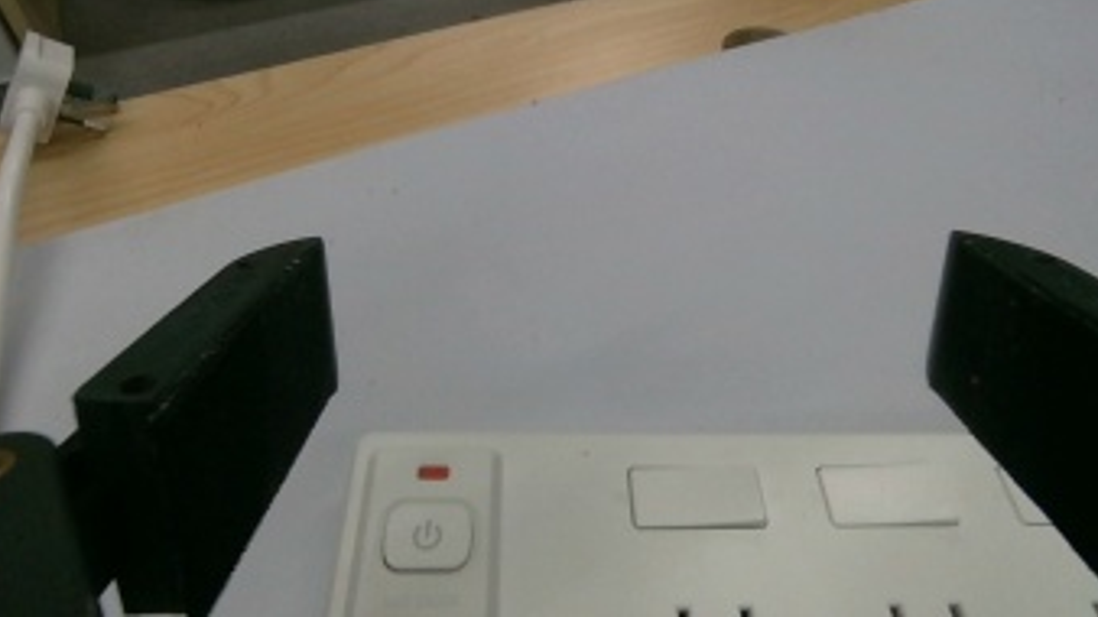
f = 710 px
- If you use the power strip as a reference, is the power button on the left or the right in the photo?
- Left.
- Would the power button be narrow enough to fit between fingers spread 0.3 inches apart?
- No.
